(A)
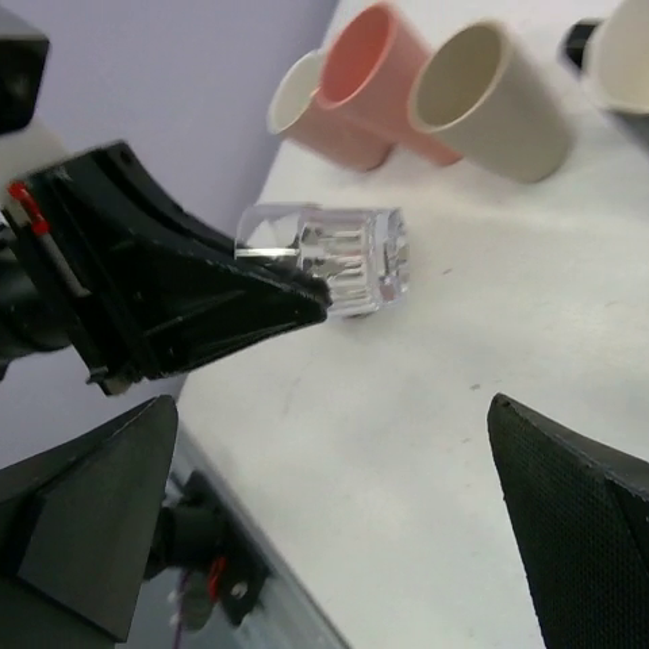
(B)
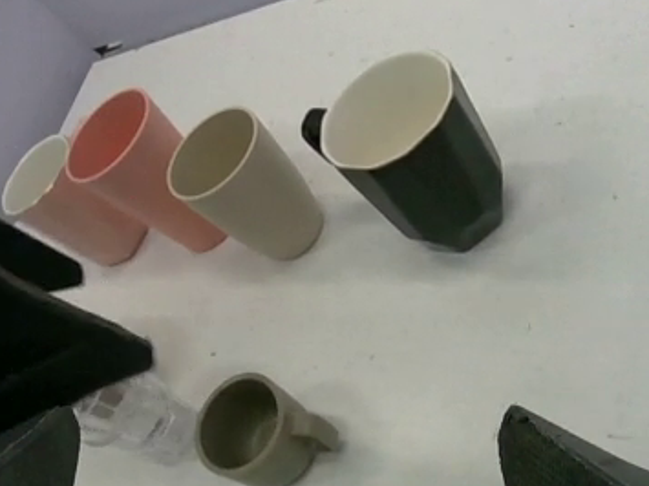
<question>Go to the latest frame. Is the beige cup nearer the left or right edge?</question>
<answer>left</answer>
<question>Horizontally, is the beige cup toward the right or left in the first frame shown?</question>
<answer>right</answer>
